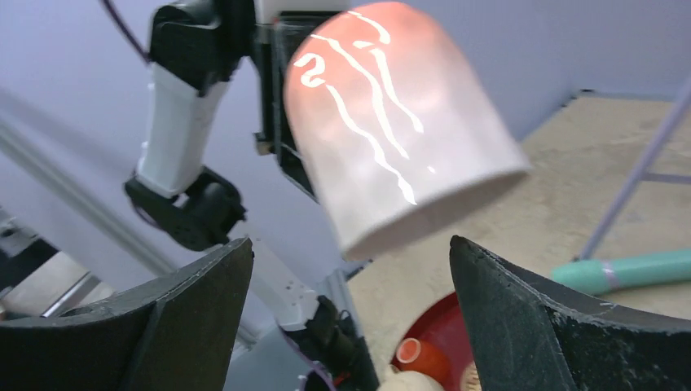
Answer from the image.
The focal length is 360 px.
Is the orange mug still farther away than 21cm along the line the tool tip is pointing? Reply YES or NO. NO
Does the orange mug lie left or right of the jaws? right
